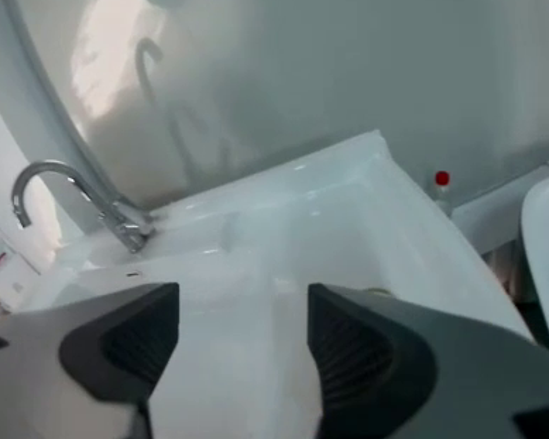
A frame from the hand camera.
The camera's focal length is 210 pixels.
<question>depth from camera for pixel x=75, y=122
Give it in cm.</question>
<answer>40.9 cm</answer>
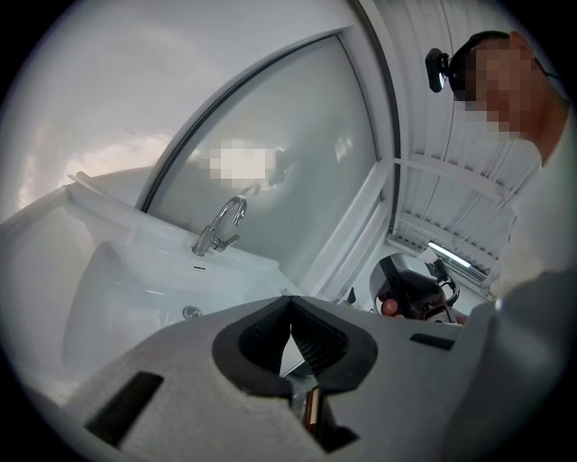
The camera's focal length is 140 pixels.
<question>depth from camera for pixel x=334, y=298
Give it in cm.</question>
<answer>230.3 cm</answer>
